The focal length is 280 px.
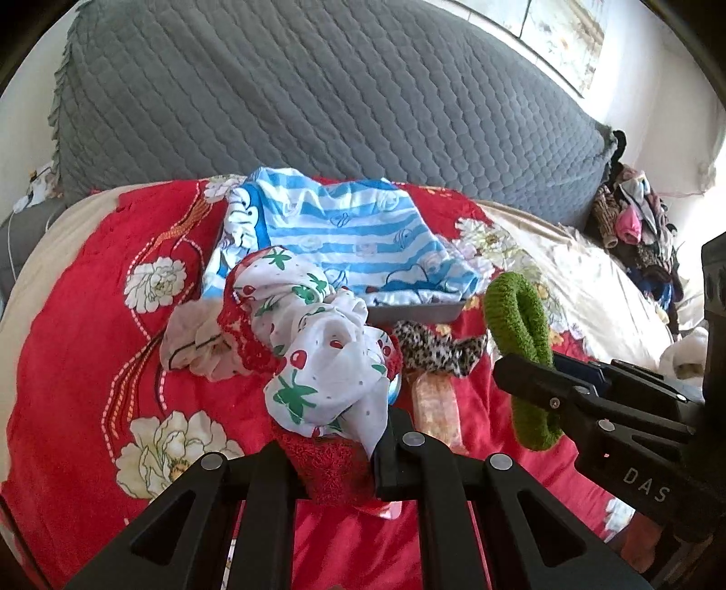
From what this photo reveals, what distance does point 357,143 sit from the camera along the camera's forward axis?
0.656 meters

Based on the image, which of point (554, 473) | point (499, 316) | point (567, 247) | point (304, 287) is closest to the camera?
point (304, 287)

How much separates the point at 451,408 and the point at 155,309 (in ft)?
1.002

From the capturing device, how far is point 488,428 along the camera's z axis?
0.235 meters

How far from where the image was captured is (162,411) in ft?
0.599

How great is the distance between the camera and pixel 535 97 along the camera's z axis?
0.585 meters

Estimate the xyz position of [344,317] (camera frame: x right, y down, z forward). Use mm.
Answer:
(-4, 3, 79)

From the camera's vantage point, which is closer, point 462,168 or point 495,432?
point 495,432

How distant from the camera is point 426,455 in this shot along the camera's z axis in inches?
2.77

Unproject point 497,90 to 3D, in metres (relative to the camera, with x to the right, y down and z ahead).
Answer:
(0.418, -0.649, 0.570)

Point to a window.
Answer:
[563, 41]

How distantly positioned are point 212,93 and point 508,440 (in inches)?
29.99

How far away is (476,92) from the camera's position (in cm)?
58.0

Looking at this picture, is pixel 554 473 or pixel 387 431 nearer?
pixel 387 431

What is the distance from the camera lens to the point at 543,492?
0.050 metres

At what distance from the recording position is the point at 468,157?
0.743 metres

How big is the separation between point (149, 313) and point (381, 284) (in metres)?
0.269

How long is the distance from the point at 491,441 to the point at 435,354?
0.109 meters
